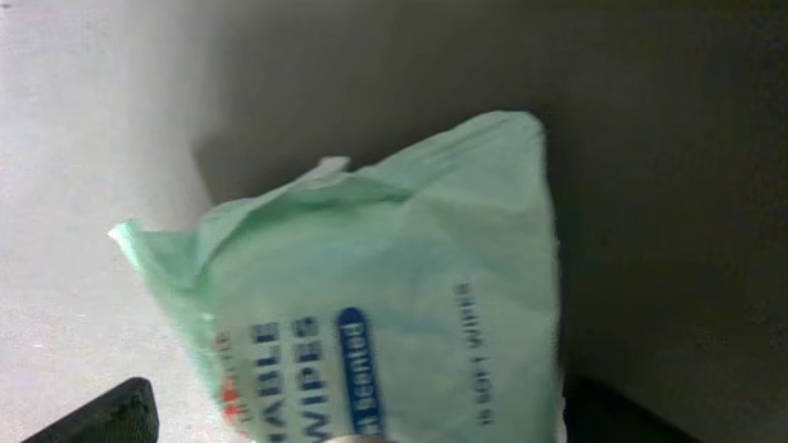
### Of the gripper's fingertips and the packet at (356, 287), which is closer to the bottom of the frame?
The gripper's fingertips.

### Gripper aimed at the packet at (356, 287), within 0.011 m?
No.

